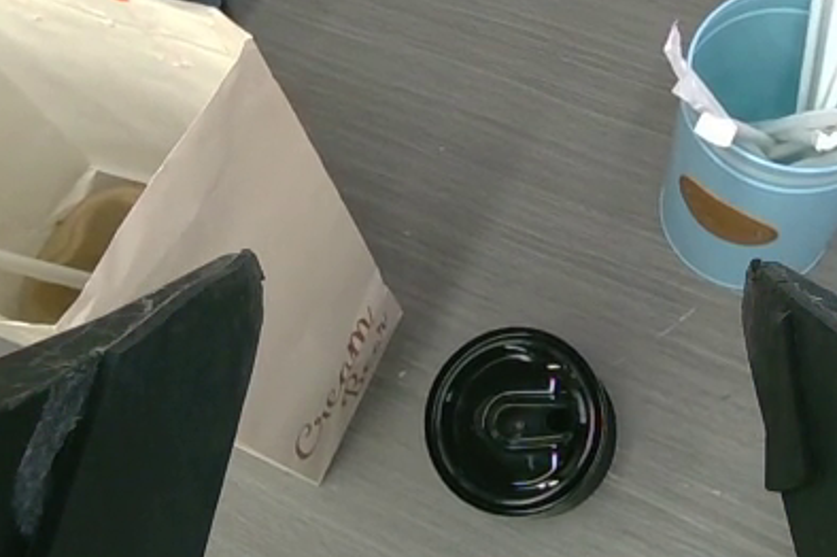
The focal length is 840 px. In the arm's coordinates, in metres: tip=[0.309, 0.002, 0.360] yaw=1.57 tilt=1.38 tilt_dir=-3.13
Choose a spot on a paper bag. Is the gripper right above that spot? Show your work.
Paper bag: at (7, 83)
Where the gripper would land: (541, 500)
Error right in the image ~ -0.264 m
Error up in the image ~ 0.186 m
Image right, in the arm's axes = (cos(yaw), sin(yaw)) = (cos(1.57), sin(1.57)) = (0.001, 1.000)
Image up, in the arm's axes = (-sin(yaw), cos(yaw)) = (-1.000, 0.001)
Move = error right * image right + error up * image up = -0.264 * (0.001, 1.000) + 0.186 * (-1.000, 0.001) = (-0.186, -0.264) m
New position = tip + move = (0.309, 0.002) + (-0.186, -0.264) = (0.123, -0.262) m
Distance to move = sqrt((-0.186)**2 + (-0.264)**2) = 0.323 m
Lined up (within 0.02 m)? 0.323 >= 0.02, so no
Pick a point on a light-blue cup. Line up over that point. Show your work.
Light-blue cup: at (738, 207)
Where the gripper would land: (541, 500)
Error right in the image ~ 0.100 m
Error up in the image ~ 0.131 m
Image right, in the arm's axes = (cos(yaw), sin(yaw)) = (cos(1.57), sin(1.57)) = (0.001, 1.000)
Image up, in the arm's axes = (-sin(yaw), cos(yaw)) = (-1.000, 0.001)
Move = error right * image right + error up * image up = 0.100 * (0.001, 1.000) + 0.131 * (-1.000, 0.001) = (-0.131, 0.100) m
New position = tip + move = (0.309, 0.002) + (-0.131, 0.100) = (0.178, 0.102) m
Distance to move = sqrt((-0.131)**2 + 0.100**2) = 0.165 m
Lined up before the move (within 0.02 m)? 0.165 >= 0.02, so no
